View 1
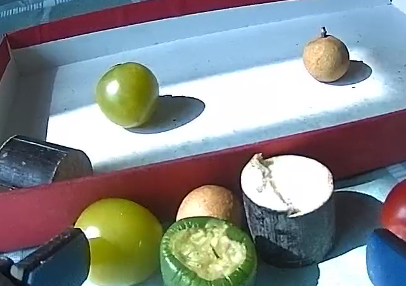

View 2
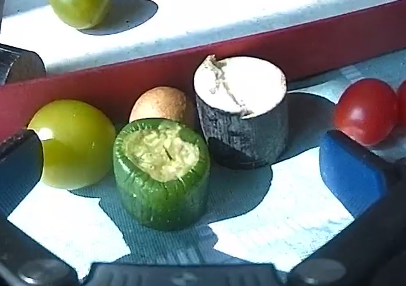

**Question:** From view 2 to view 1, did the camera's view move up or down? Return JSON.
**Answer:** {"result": "up"}

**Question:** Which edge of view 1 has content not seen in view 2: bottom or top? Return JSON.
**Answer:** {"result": "top"}

